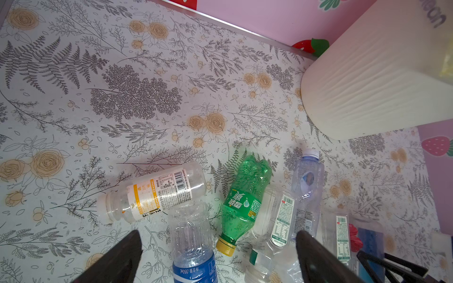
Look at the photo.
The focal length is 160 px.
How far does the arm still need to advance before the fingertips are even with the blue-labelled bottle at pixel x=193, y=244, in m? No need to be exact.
0.08 m
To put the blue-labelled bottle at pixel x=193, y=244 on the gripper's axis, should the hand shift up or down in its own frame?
Down
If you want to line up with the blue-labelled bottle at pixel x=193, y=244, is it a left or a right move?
Left
